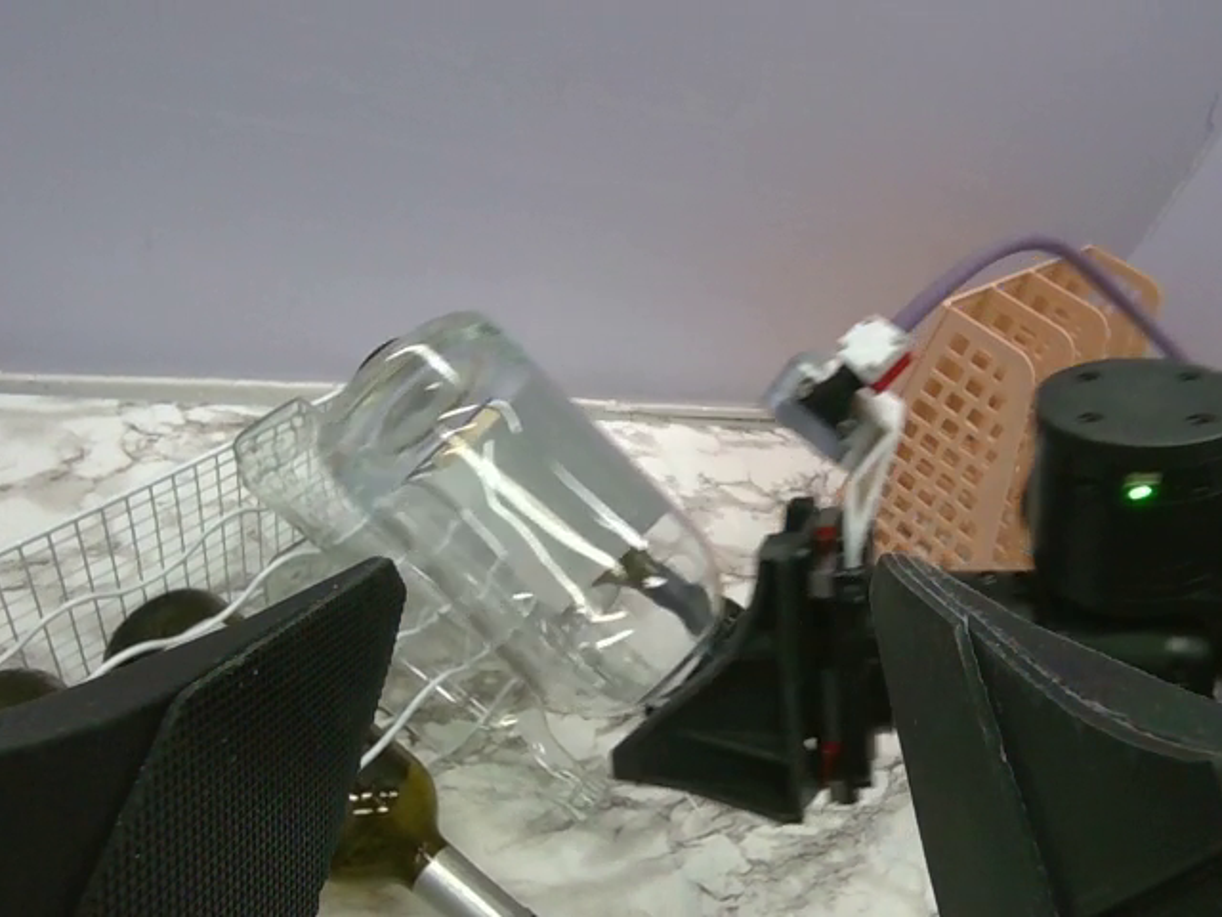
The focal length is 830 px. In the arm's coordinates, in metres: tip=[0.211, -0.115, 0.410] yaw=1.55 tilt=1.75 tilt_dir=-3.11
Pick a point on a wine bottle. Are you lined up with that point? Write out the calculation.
Wine bottle: pixel (182, 606)
Going straight down, the gripper lands: below the picture
Gap right in the picture ≈ -0.195 m
Gap up in the picture ≈ 0.218 m
Picture right, in the arm's axes = (cos(yaw), sin(yaw)) = (cos(1.55), sin(1.55)) = (0.021, 1.000)
Picture up, in the arm's axes = (-sin(yaw), cos(yaw)) = (-1.000, 0.021)
Move = gap right * picture right + gap up * picture up = -0.195 * (0.021, 1.000) + 0.218 * (-1.000, 0.021) = (-0.222, -0.190) m
Target = tip + move = (0.211, -0.115) + (-0.222, -0.190) = (-0.011, -0.305) m
Length of the move = sqrt((-0.222)^2 + (-0.190)^2) = 0.292 m
Lined up (within 0.02 m)? 0.292 >= 0.02, so no
